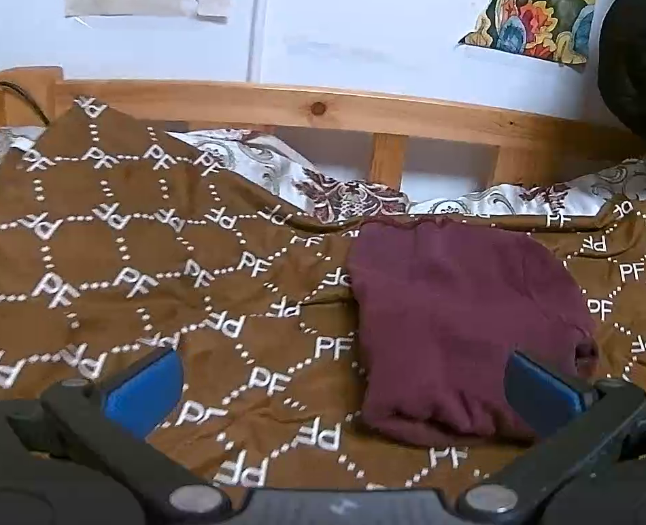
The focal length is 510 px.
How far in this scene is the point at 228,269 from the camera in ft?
1.64

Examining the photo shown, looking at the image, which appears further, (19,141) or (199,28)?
(199,28)

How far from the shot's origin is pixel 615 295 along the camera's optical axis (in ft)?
1.63

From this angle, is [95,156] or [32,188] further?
[95,156]

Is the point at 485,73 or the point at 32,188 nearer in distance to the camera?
the point at 32,188

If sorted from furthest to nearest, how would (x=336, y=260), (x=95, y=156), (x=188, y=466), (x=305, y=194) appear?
(x=305, y=194), (x=336, y=260), (x=95, y=156), (x=188, y=466)

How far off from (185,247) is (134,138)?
0.14 meters

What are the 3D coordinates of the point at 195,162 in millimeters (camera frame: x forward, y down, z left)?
(551, -111, 145)

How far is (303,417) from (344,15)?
550mm

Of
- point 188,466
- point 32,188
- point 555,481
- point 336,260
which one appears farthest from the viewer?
point 336,260

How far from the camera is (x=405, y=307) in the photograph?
1.343 ft

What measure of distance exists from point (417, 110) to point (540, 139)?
0.650 ft

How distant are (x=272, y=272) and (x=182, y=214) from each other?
0.366ft

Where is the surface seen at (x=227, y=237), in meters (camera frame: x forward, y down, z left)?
(0.525, -0.025, 0.100)

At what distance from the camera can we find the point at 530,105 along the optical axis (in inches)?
28.57

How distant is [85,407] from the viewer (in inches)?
3.37

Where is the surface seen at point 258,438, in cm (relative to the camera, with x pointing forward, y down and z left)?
(34.3, 12.5, 4.7)

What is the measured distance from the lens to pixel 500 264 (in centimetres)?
48.3

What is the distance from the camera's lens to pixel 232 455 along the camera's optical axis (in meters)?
0.33

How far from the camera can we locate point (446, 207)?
663mm

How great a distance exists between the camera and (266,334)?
445 mm

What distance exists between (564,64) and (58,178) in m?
0.74

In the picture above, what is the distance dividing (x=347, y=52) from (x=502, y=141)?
0.26 m
